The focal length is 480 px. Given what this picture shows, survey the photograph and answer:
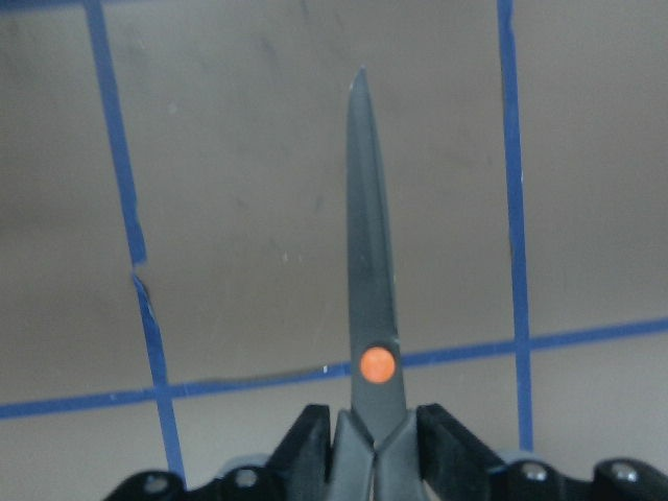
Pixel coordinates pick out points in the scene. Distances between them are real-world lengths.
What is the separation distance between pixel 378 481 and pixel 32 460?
0.943 ft

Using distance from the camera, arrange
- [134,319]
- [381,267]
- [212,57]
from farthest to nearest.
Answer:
[134,319]
[212,57]
[381,267]

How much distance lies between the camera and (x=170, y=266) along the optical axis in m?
0.30

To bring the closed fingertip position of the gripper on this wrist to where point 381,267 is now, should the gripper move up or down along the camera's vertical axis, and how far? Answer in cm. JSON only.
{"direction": "up", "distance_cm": 5.3}

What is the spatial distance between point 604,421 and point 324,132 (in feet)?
0.90

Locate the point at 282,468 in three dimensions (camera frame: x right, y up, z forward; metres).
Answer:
(-0.012, -0.050, 0.112)

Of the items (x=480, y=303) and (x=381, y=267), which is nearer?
(x=381, y=267)

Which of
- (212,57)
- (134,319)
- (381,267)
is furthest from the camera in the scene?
(134,319)

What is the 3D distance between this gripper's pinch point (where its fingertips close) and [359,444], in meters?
0.02

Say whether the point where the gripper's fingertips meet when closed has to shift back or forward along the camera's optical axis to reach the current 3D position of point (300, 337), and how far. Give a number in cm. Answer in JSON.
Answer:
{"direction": "forward", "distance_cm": 15.4}

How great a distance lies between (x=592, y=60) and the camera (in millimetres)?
298

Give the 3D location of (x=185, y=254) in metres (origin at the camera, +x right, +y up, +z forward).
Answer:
(-0.094, -0.001, 0.302)

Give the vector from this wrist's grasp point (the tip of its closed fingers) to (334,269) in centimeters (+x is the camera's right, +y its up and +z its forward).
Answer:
(-1.3, 4.7, 14.9)

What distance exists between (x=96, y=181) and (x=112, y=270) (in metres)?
0.06

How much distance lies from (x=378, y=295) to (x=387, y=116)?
0.600 ft

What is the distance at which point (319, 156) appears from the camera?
298mm

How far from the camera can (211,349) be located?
312mm

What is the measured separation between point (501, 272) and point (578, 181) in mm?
76

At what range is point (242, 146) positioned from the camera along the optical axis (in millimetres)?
294

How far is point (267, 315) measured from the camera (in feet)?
1.02

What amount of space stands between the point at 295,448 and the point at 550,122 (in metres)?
0.26

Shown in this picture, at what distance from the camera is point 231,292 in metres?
0.31

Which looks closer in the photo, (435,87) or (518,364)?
(435,87)

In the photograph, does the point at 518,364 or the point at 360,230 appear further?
the point at 518,364

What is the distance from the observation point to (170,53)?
0.932 ft

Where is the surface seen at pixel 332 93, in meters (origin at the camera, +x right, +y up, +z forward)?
(-0.002, 0.096, 0.293)

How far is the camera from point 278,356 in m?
0.32
